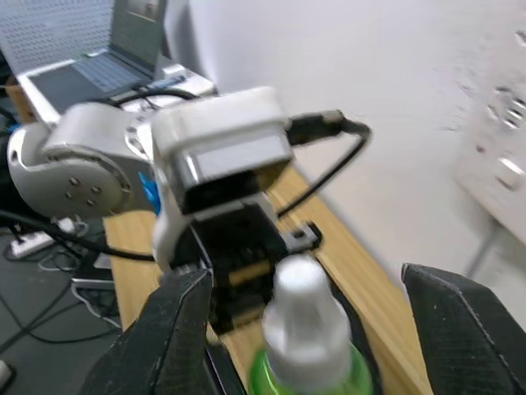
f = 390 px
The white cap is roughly 2.5 centimeters across.
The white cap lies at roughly 10.8 centimeters from the camera.
